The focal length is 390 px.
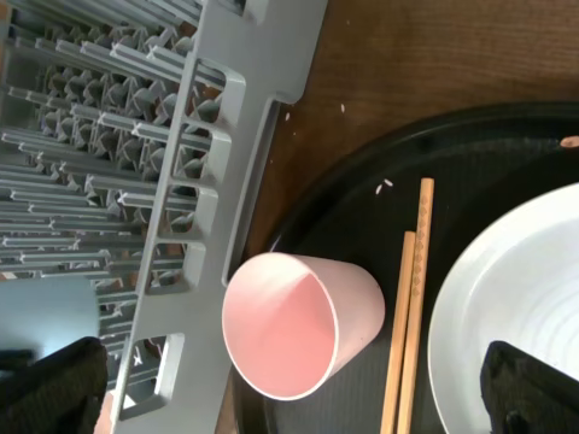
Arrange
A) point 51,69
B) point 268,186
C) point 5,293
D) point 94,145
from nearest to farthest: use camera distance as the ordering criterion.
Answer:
1. point 5,293
2. point 268,186
3. point 94,145
4. point 51,69

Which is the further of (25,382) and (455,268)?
(455,268)

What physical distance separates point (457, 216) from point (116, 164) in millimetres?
362

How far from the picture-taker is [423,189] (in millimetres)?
240

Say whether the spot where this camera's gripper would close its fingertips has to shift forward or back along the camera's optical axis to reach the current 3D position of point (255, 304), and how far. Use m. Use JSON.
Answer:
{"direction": "forward", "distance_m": 0.143}

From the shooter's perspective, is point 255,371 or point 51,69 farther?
point 51,69

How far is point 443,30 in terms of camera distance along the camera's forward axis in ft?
0.807

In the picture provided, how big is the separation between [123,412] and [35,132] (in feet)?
1.496

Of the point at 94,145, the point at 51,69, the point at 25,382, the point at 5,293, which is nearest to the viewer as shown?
the point at 25,382

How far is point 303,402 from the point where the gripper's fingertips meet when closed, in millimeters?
223

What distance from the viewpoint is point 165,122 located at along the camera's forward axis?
398 mm

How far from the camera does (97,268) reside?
1.421ft

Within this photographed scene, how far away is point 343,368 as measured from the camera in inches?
10.77

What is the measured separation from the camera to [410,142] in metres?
0.239

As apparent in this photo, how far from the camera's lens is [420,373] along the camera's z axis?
0.241m

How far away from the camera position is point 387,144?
0.800ft

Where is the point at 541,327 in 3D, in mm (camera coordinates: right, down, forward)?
(132, 58, 203)

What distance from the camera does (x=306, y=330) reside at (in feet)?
0.843

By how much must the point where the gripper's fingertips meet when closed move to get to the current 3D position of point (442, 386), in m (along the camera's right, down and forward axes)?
(0.085, 0.060, 0.122)

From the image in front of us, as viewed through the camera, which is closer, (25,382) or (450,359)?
(25,382)

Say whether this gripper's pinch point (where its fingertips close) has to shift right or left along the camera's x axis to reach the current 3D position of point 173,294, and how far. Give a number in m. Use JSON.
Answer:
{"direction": "left", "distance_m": 0.082}

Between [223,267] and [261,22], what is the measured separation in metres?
0.176

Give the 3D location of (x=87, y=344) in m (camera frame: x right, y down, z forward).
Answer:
(-0.046, 0.029, 0.088)

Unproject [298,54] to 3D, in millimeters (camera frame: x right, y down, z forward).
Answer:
(7, -121, 292)

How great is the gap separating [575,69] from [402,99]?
0.311 ft

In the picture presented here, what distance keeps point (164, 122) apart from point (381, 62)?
9.08 inches

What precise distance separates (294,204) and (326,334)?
0.094m
